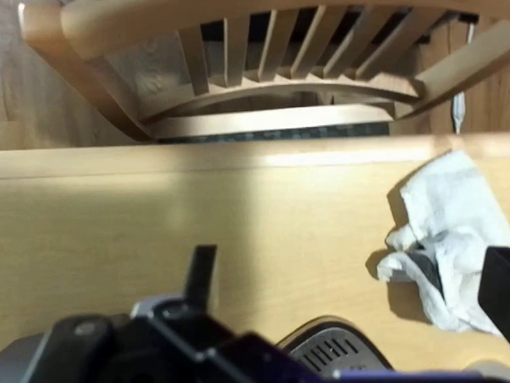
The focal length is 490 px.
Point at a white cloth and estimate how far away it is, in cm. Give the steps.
Pixel: (457, 225)
Opposite edges: (435, 324), (459, 151)
Size in the image = √((459 - 435)² + (324 - 151)²) = 175 px
True size ≈ 17.2 cm
Distance = focal length × true size / size in the image = 490 × 17.2 / 175 = 48.2 cm
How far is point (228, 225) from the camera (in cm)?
48.7
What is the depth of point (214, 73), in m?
0.662
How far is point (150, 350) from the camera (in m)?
0.112
